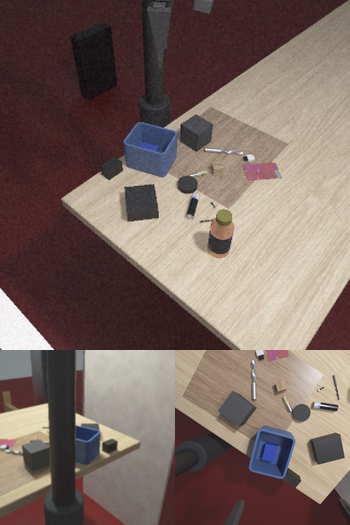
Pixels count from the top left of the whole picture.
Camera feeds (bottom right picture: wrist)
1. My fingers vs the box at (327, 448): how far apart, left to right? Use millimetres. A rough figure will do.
123 to the right
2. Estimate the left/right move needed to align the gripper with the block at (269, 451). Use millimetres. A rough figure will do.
32 to the left
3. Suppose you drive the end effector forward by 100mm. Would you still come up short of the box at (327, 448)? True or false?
True.
